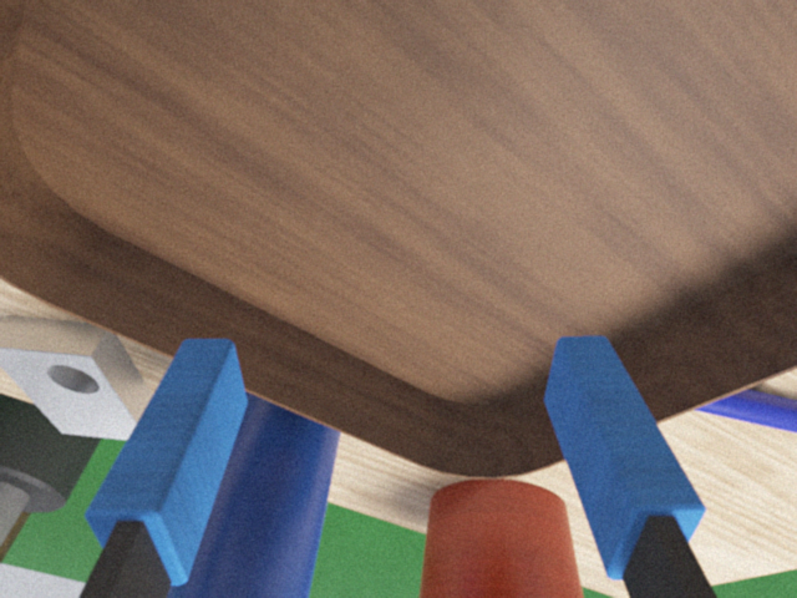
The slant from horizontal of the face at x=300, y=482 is 90 degrees.
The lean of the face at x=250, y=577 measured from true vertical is 0 degrees.
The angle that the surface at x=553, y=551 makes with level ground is 87 degrees.
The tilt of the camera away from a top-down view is 47 degrees.
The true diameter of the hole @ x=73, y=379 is 2.5 centimetres.
